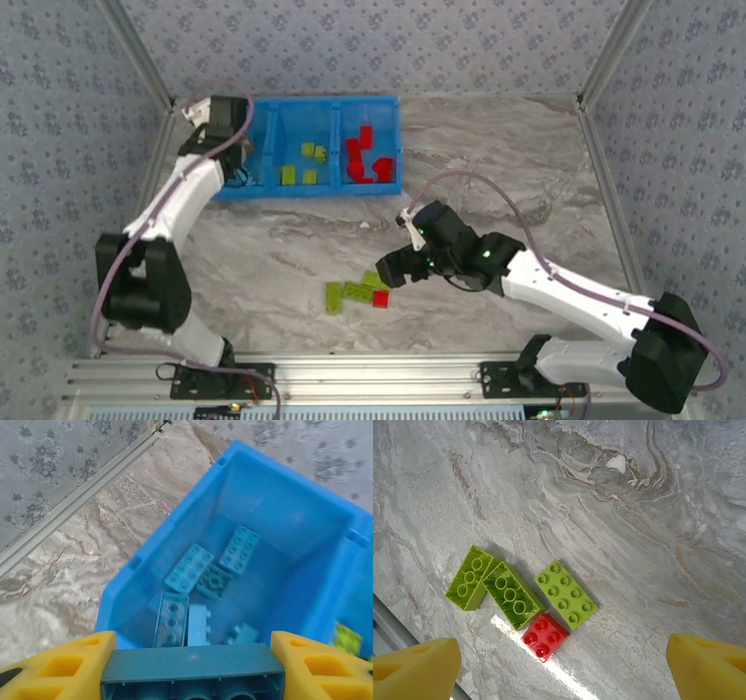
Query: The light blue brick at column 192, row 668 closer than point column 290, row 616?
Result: Yes.
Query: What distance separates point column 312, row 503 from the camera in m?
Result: 0.234 m.
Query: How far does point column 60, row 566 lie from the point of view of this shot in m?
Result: 0.288 m.
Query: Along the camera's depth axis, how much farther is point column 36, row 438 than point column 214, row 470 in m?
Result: 0.061 m.
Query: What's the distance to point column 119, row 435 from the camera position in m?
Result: 0.403 m.
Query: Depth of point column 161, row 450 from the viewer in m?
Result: 0.378 m.
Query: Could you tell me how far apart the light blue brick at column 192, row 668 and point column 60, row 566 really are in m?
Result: 0.275 m.
